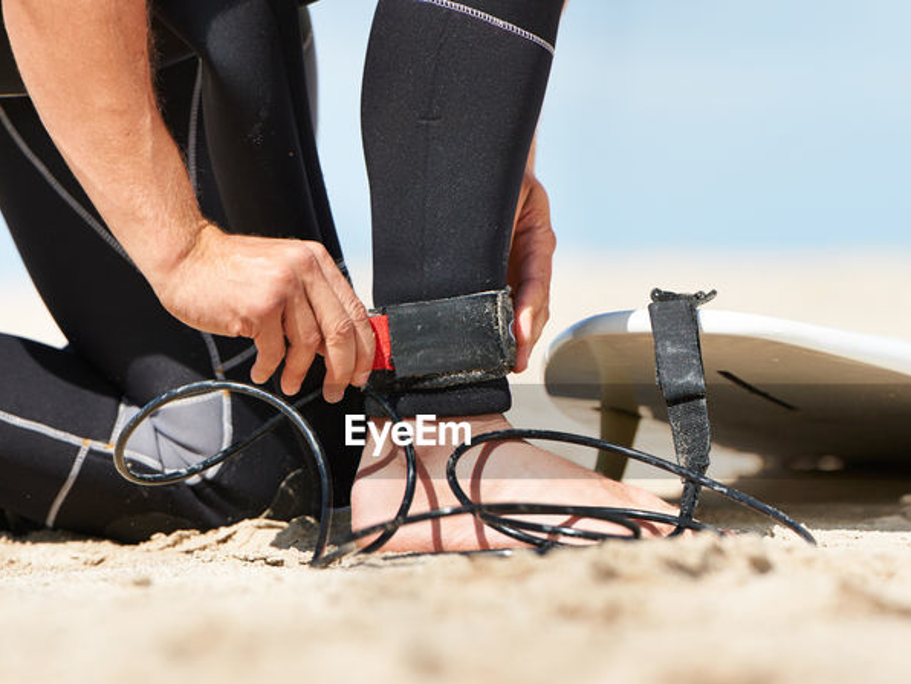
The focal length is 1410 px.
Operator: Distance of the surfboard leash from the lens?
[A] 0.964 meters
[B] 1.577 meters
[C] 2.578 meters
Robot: [A] 0.964 meters
